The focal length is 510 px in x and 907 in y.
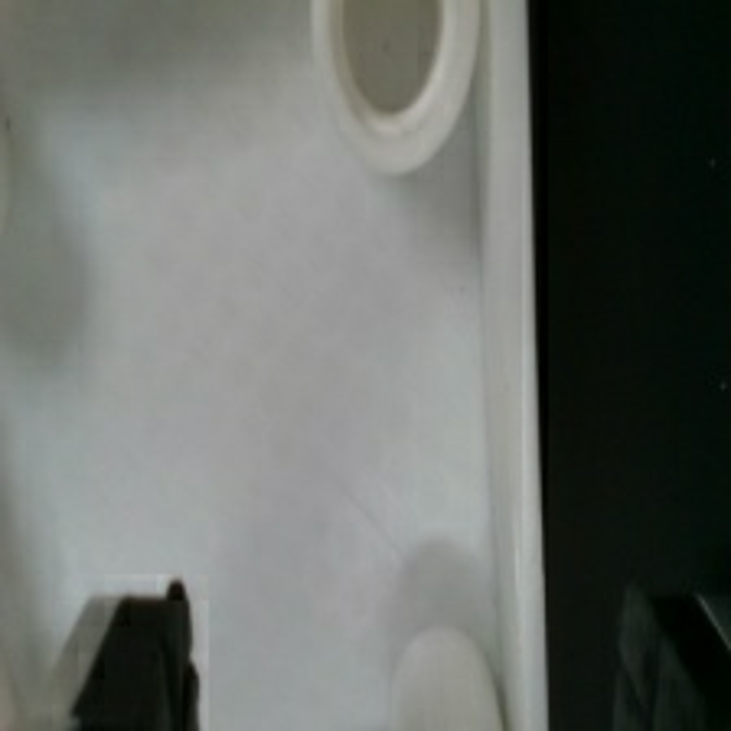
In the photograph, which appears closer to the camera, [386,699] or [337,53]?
[337,53]

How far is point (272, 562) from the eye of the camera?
15.4 centimetres

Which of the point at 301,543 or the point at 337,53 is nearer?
the point at 337,53

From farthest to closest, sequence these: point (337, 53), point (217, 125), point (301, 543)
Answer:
1. point (301, 543)
2. point (217, 125)
3. point (337, 53)

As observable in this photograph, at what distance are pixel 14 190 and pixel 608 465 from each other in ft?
0.546

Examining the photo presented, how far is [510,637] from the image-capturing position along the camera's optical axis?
0.144 m

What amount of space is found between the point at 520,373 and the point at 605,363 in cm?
4.2

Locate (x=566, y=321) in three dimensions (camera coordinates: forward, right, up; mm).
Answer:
(140, 53, 6)

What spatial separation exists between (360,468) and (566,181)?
70 millimetres

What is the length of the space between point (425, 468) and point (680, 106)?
0.084 m

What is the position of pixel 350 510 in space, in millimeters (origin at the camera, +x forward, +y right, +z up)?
(150, -6, -25)

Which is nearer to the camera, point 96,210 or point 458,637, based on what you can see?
point 96,210

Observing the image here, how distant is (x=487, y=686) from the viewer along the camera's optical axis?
0.492 ft

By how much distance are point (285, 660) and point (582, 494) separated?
0.307ft

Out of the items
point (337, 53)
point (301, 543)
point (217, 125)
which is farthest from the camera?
point (301, 543)

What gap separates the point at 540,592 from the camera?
127mm

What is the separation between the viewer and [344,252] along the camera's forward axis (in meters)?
0.136

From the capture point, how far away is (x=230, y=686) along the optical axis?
16.2cm

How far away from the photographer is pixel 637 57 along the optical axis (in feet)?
0.419

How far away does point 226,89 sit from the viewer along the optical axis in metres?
0.129

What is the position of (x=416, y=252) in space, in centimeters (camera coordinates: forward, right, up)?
(13.6, 1.2, 1.6)

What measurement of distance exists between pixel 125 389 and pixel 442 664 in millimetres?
100

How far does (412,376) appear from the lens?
0.467 ft
